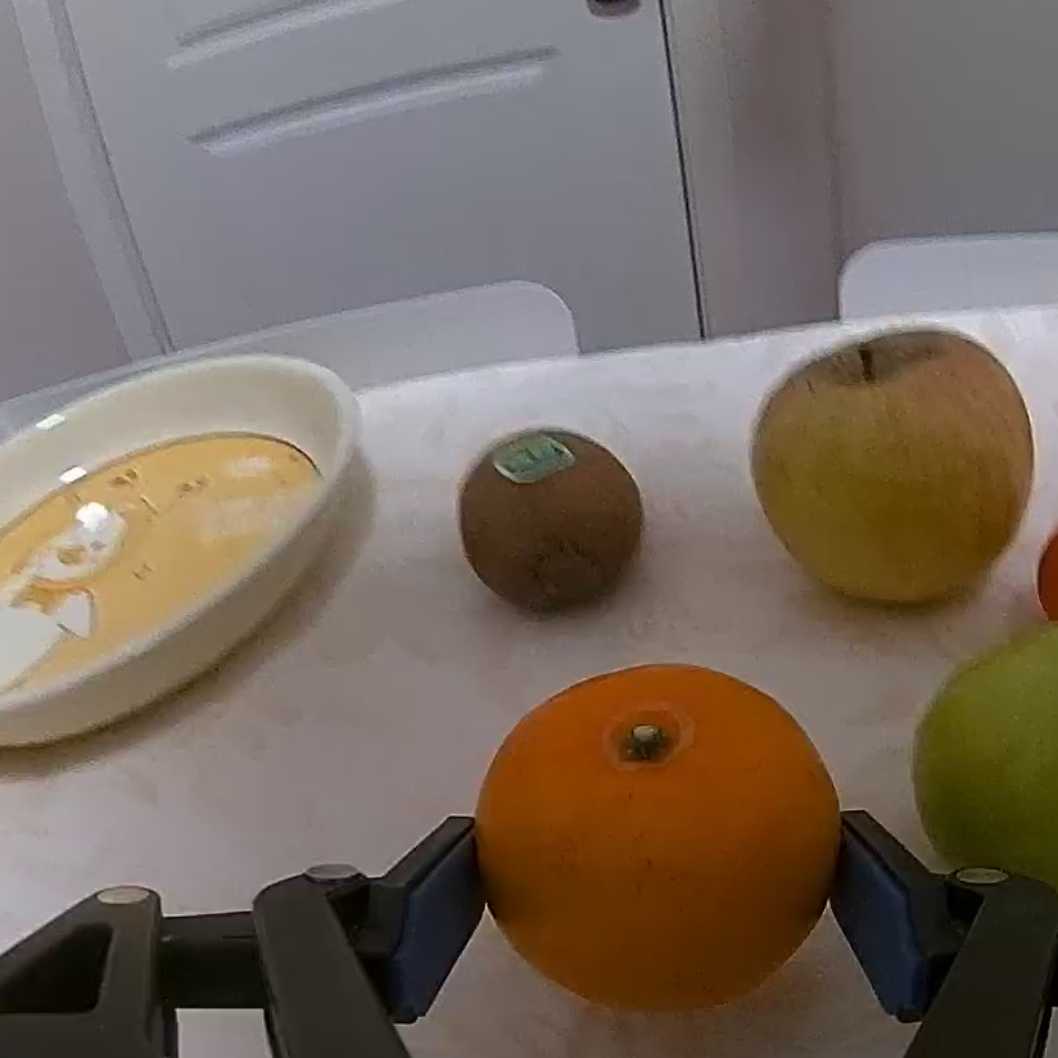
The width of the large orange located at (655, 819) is 5.1 cm.
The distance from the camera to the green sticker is 25.0 cm.
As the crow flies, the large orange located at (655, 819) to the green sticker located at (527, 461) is 14.7 cm.
